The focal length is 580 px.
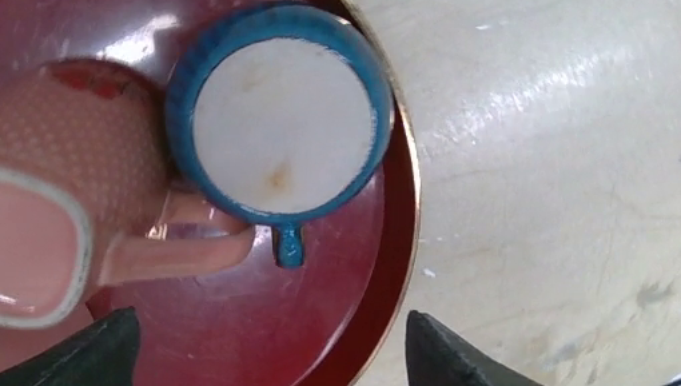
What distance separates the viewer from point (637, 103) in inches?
11.57

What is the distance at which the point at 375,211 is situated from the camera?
11.13 inches

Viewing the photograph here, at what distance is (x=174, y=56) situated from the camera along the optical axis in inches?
9.71

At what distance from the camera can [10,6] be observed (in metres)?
0.229

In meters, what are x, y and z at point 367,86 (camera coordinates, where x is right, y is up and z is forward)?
(0.009, 0.036, 0.201)

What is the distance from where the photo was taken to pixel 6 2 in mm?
228

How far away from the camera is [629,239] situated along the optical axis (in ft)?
1.048

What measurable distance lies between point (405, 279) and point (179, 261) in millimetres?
118

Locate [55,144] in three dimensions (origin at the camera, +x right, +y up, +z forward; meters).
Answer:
(-0.085, 0.014, 0.167)

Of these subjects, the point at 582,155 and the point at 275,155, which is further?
the point at 582,155

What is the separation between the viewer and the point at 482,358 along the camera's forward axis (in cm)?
10.7

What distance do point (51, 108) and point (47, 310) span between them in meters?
0.065

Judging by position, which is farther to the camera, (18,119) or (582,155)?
(582,155)

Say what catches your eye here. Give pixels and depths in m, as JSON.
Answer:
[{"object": "pink mug", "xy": [35, 210], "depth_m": 0.153}, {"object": "blue mug", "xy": [278, 118], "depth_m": 0.198}]

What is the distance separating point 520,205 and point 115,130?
202 millimetres

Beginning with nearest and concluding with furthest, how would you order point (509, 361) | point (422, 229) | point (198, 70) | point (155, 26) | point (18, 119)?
point (18, 119), point (198, 70), point (155, 26), point (422, 229), point (509, 361)

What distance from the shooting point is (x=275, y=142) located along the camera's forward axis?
0.200 metres

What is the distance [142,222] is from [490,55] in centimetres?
17.5
